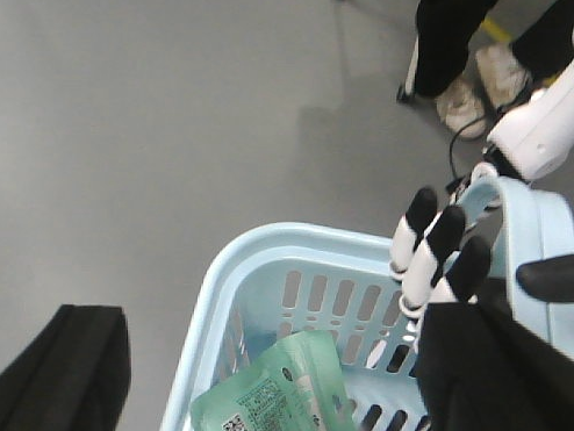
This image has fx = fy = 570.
1. Relative to the camera, is the point at column 163, row 230 nearer than the point at column 323, row 363?
Nope
2. which one is more distant the point at column 416, row 367 or the teal pouch at column 282, row 424
The teal pouch at column 282, row 424
3. Which one is closer to the lens, the point at column 87, row 29 or the point at column 332, row 207, in this image?
The point at column 332, row 207
